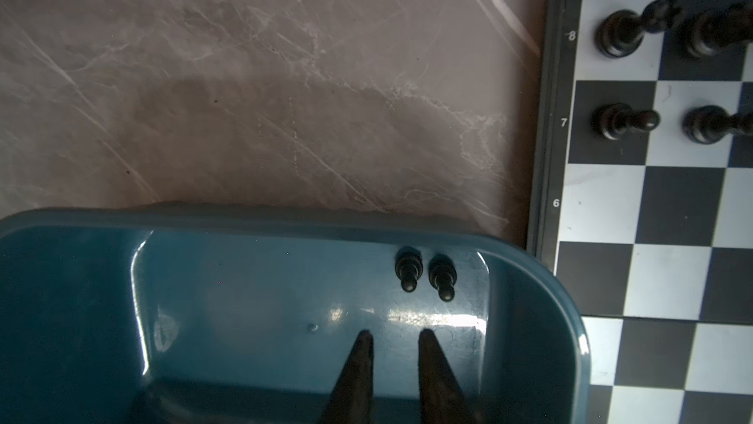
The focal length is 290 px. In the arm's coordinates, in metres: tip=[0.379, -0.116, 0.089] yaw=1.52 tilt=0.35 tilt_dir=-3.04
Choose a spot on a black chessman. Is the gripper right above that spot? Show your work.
Black chessman: pixel (619, 34)
Going straight down, the gripper lands at: (399, 270)
Gap right in the picture ≈ 0.093 m
Gap up in the picture ≈ 0.106 m
Picture right, in the arm's axes = (cos(yaw), sin(yaw)) = (cos(1.52), sin(1.52)) = (0.051, 0.999)
Picture up, in the arm's axes = (-sin(yaw), cos(yaw)) = (-0.999, 0.051)
Move = gap right × picture right + gap up × picture up = 0.093 × (0.051, 0.999) + 0.106 × (-0.999, 0.051) = (-0.101, 0.098) m
New position = tip + move = (0.379, -0.116) + (-0.101, 0.098) = (0.278, -0.018) m
Length of the move = √((-0.101)² + 0.098²) = 0.141 m
Lined up (within 0.02 m)? 0.141 ≥ 0.02, so no
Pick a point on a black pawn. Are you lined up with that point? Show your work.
Black pawn: pixel (616, 119)
Going straight down, the gripper lands at: (399, 270)
Gap right in the picture ≈ 0.095 m
Gap up in the picture ≈ 0.073 m
Picture right, in the arm's axes = (cos(yaw), sin(yaw)) = (cos(1.52), sin(1.52)) = (0.051, 0.999)
Picture up, in the arm's axes = (-sin(yaw), cos(yaw)) = (-0.999, 0.051)
Move = gap right × picture right + gap up × picture up = 0.095 × (0.051, 0.999) + 0.073 × (-0.999, 0.051) = (-0.068, 0.099) m
New position = tip + move = (0.379, -0.116) + (-0.068, 0.099) = (0.311, -0.017) m
Length of the move = √((-0.068)² + 0.099²) = 0.120 m
Lined up (within 0.02 m)? 0.120 ≥ 0.02, so no
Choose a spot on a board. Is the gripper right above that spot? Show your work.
Board: pixel (673, 228)
Going straight down, the gripper lands at: (399, 270)
Gap right in the picture ≈ 0.131 m
Gap up in the picture ≈ 0.026 m
Picture right, in the arm's axes = (cos(yaw), sin(yaw)) = (cos(1.52), sin(1.52)) = (0.051, 0.999)
Picture up, in the arm's axes = (-sin(yaw), cos(yaw)) = (-0.999, 0.051)
Move = gap right × picture right + gap up × picture up = 0.131 × (0.051, 0.999) + 0.026 × (-0.999, 0.051) = (-0.019, 0.132) m
New position = tip + move = (0.379, -0.116) + (-0.019, 0.132) = (0.360, 0.016) m
Length of the move = √((-0.019)² + 0.132²) = 0.133 m
Lined up (within 0.02 m)? 0.133 ≥ 0.02, so no
